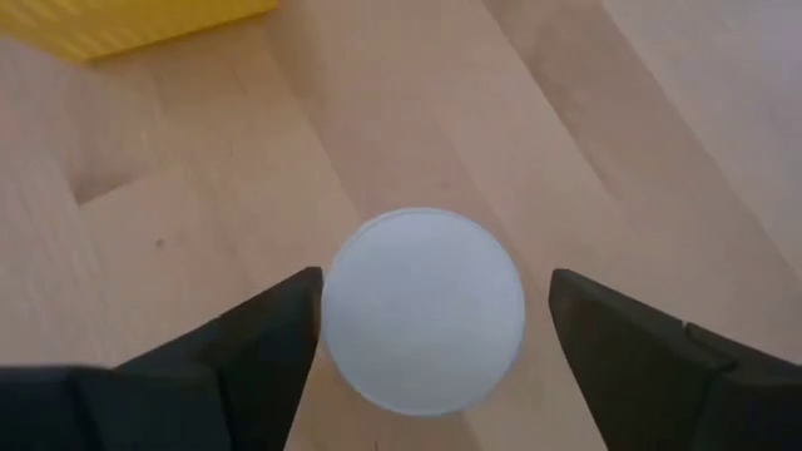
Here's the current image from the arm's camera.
What's the depth to the white cap (millimetres)? Number only.
Answer:
94
Estimate the distance from the fingertips to the basket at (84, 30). Use millimetres. Number only.
Answer:
159
What planar nudge makes the fingers point straight at the white cap (millimetres)? Number only. Positive means right and down.
Answer:
-5, -8
